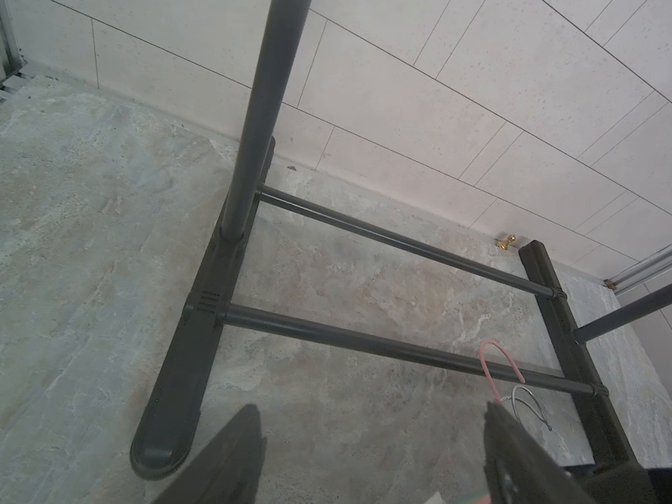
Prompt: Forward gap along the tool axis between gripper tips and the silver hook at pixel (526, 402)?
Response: About 236mm along the axis.

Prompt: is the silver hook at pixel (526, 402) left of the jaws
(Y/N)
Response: N

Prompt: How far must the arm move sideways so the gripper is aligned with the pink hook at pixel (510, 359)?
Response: 181mm to the right, roughly.

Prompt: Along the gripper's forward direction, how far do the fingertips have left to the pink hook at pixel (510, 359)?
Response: About 254mm along the axis.

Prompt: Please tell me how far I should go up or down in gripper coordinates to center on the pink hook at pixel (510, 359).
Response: Go 259mm down.

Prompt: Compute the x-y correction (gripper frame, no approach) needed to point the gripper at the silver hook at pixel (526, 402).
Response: It's 207mm to the right and 315mm down.

